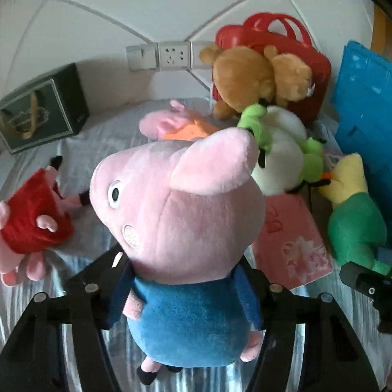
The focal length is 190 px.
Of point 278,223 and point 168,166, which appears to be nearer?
point 168,166

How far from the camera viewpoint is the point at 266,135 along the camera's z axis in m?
0.213

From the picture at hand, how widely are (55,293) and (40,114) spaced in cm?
38.8

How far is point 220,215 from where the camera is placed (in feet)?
0.282

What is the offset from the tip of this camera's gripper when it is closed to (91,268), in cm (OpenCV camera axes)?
(-10.4, 4.0, 4.3)

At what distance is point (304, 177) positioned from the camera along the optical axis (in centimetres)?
21.0

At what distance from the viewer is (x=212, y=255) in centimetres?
8.7

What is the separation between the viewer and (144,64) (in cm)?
37.2

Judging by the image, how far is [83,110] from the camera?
39.2 centimetres

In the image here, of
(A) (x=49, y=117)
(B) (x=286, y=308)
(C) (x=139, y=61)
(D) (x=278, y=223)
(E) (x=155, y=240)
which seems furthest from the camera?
(C) (x=139, y=61)

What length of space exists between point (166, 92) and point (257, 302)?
1.712 ft

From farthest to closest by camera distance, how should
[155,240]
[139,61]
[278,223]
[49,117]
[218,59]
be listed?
[139,61] → [49,117] → [218,59] → [278,223] → [155,240]

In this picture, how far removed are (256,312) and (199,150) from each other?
0.075 m

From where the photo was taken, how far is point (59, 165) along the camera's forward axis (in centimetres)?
22.6

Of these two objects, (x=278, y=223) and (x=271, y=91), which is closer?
(x=278, y=223)

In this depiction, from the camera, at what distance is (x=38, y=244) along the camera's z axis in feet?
0.543

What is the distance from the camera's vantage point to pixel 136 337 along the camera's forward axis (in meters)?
0.084

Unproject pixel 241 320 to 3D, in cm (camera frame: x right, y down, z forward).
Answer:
(2.6, 6.9, 8.5)

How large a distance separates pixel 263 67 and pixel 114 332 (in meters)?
0.405

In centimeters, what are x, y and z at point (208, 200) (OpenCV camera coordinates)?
(0.6, 0.2, 8.4)

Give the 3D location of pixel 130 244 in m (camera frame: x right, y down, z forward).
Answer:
(-0.035, 0.026, 0.092)

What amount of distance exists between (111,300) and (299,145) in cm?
27.9

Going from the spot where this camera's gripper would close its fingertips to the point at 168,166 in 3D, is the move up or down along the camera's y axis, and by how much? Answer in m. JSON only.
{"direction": "up", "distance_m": 0.054}

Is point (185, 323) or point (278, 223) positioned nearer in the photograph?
point (185, 323)

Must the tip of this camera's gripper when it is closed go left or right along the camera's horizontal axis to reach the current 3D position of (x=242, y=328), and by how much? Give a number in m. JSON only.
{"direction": "right", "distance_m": 0.039}

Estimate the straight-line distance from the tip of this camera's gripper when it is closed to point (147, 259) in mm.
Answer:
44

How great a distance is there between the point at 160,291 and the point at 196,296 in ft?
0.064
